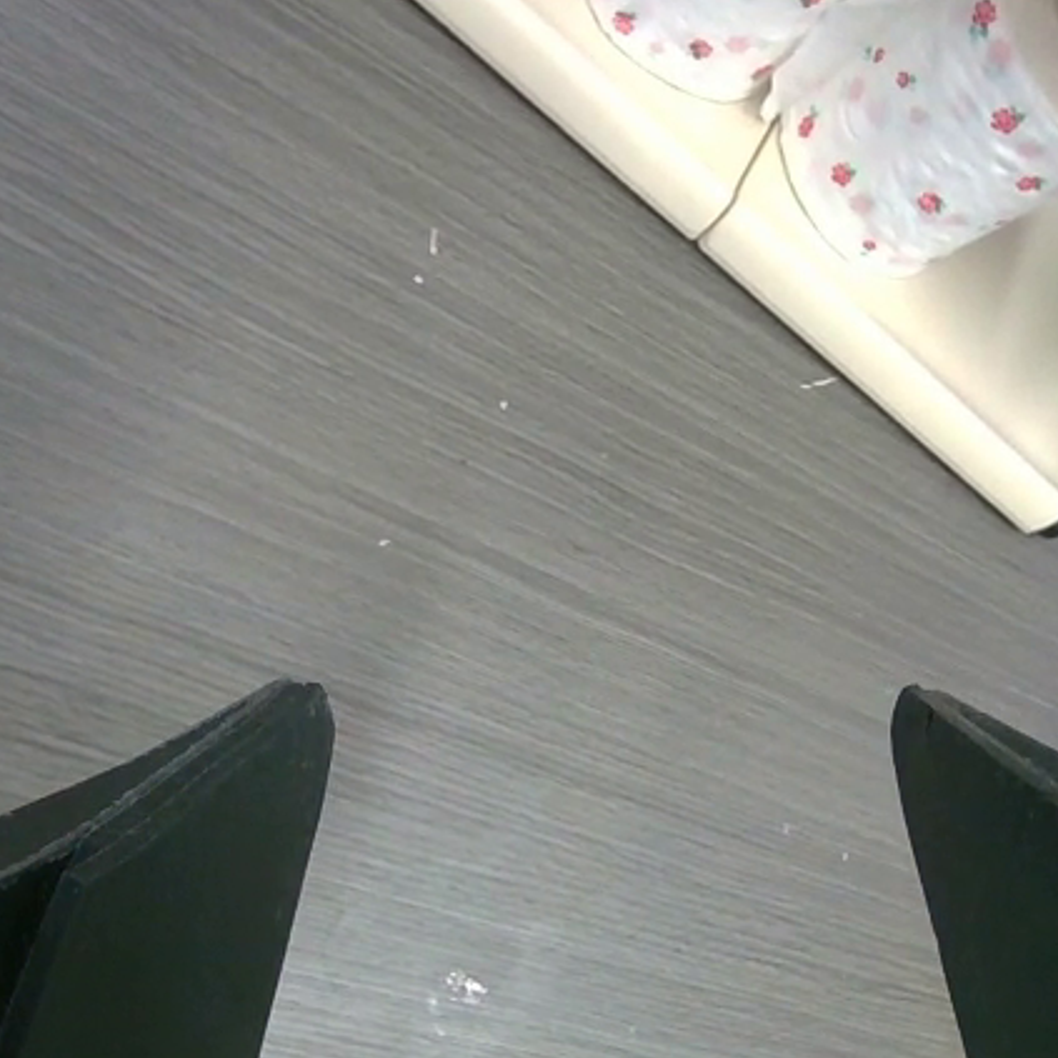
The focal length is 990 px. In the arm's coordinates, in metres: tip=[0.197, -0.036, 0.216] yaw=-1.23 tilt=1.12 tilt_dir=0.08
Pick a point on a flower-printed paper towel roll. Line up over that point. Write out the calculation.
Flower-printed paper towel roll: at (711, 38)
Where the gripper would land: (321, 740)
Gap right in the image ≈ 0.119 m
Gap up in the image ≈ 0.267 m
Image right, in the arm's axes = (cos(yaw), sin(yaw)) = (cos(-1.23), sin(-1.23)) = (0.334, -0.942)
Image up, in the arm's axes = (-sin(yaw), cos(yaw)) = (0.942, 0.334)
Move = gap right × image right + gap up × image up = 0.119 × (0.334, -0.942) + 0.267 × (0.942, 0.334) = (0.291, -0.023) m
New position = tip + move = (0.197, -0.036) + (0.291, -0.023) = (0.488, -0.059) m
Distance to move = √(0.291² + (-0.023)²) = 0.292 m
Already lined up (within 0.02 m)? 0.292 ≥ 0.02, so no
